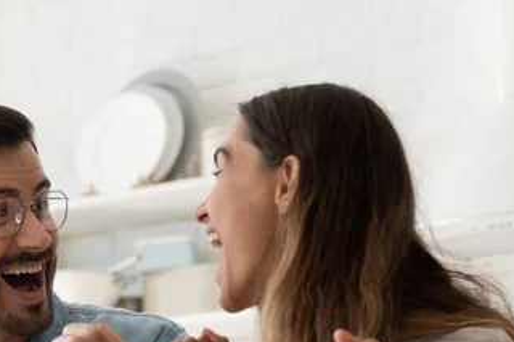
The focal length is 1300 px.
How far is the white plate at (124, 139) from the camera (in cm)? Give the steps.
Opposite edges: (79, 141), (183, 140)
True size ≈ 25.3 cm
Size in the image = √((183 - 79)² + (141 - 140)²) = 104 px
Depth = focal length · true size / size in the image = 1300 · 25.3 / 104 = 316.2 cm
